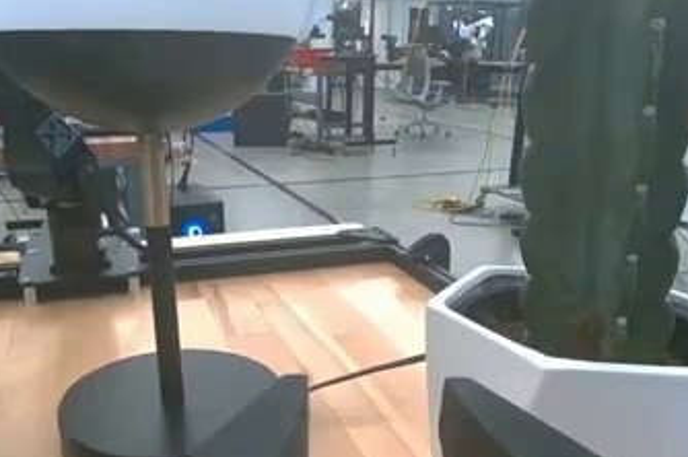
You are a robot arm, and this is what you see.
Question: Does the cactus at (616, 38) sit on the left-hand side of the gripper in this picture?
Answer: no

Question: 0.075 metres forward along the gripper axis — would that still leave it short of the cactus?
Answer: yes

Question: Need the vertical delta between the gripper's pointing axis and the cactus in gripper coordinates.
Answer: Just 0.066 metres up.

Question: Tell me how far the end effector's fingertips are from the white hexagonal pot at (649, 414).
Answer: I'd put it at 0.186 metres.

